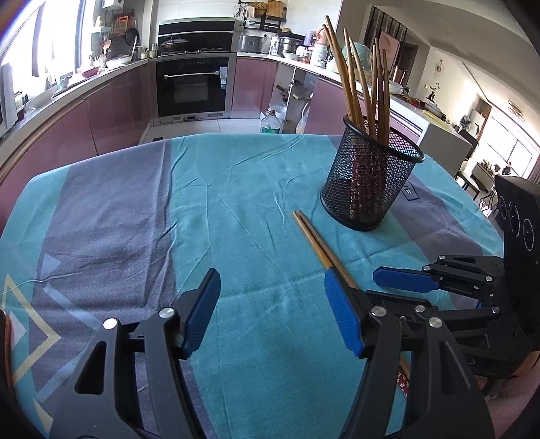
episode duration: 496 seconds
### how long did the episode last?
496 seconds

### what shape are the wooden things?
they're long, thin sticks.

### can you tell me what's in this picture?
a robot gripper is over a blue patterned surface with a mesh cup of wooden sticks and a couple more sticks lying on it, and there's a kitchen in the background.

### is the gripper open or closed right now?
it's open, with a gap between the fingers.

### How far off is the surface at column 169, row 284 from whoever took this picture? Tell me briefly.
Looks like 136 mm.

